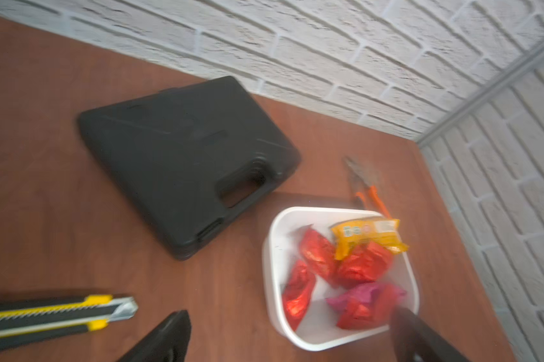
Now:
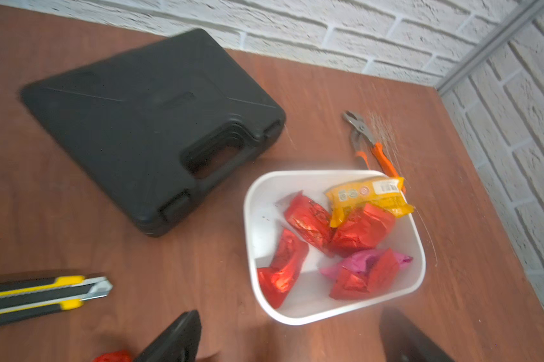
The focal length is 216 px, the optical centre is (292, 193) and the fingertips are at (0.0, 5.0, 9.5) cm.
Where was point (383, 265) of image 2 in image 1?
[385, 297]
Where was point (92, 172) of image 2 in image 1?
[136, 195]
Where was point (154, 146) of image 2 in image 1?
[193, 177]
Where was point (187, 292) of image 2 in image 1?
[206, 317]
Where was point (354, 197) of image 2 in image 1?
[358, 233]
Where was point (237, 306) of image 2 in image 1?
[252, 332]
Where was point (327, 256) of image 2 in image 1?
[331, 287]
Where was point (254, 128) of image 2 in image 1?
[276, 166]
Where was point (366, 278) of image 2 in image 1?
[372, 308]
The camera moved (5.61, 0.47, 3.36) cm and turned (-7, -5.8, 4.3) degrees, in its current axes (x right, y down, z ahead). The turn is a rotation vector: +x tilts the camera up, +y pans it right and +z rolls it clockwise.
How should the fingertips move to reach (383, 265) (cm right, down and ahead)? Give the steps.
In image 1: (385, 297)
Lens distortion: small
Without the rotation = (385, 297) rotated by (7, 5.8, -4.3) degrees = (414, 263)
Disparity in x = 414 - 383 = 31 px
Pixels from centre = 414 - 292 = 122 px
Depth = (focal length × move right - pixels from centre × move ahead) / disparity = (216 × 5.61 - 122 × 3.36) / 31 = (1211.76 - 409.92) / 31 = 801.84 / 31 = 25.9 cm
Right of the camera ≈ 10.8 cm
Down from the camera ≈ 8.1 cm
From the fingertips = (right, down, depth) - fingertips = (10.8, 8.1, 25.9) - (0.0, 5.0, 9.5) = (10.8, 3.1, 16.4) cm
Between the fingers? no
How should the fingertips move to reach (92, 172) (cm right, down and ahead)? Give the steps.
In image 1: (136, 195)
Lens distortion: small
Without the rotation = (136, 195) rotated by (7, 5.8, -4.3) degrees = (166, 179)
Disparity in x = 166 - 92 = 74 px
Pixels from centre = 166 - 292 = -126 px
Depth = (focal length × move right - pixels from centre × move ahead) / disparity = (216 × 5.61 - (-126) × 3.36) / 74 = (1211.76 - (-423.36)) / 74 = 1635.12 / 74 = 22.1 cm
Right of the camera = (x - centre x) × depth / focal length = (92 - 292) × 22.1 / 216 = -20.5 cm
Down from the camera = (y - centre y) × depth / focal length = (172 - 193) × 22.1 / 216 = -2.1 cm
From the fingertips = (right, down, depth) - fingertips = (-20.5, -2.1, 22.1) - (0.0, 5.0, 9.5) = (-20.5, -7.1, 12.6) cm
Between the fingers? no
